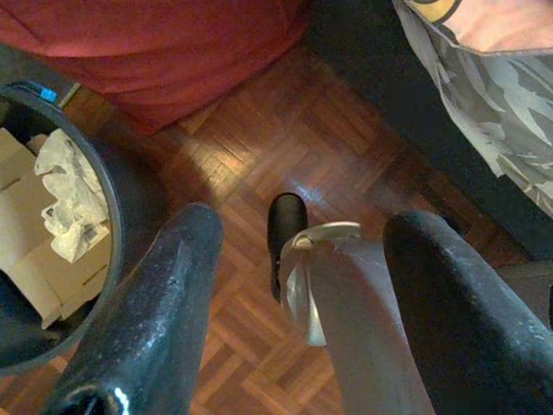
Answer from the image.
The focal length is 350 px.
### Let me know the depth of the parquet floor at column 346, row 129.
approx. 62.7 cm

### Depth of point column 252, row 25 from the viewer?
approx. 45.3 cm

### How far apart are the parquet floor at column 346, row 129 and point column 25, row 41 in real space, point to point?
approx. 47.3 cm

### I want to know how far point column 401, row 181 is from the camera.
approx. 63.4 cm

### From the viewpoint of this shot, is point column 403, row 236 under 17 cm away?
yes

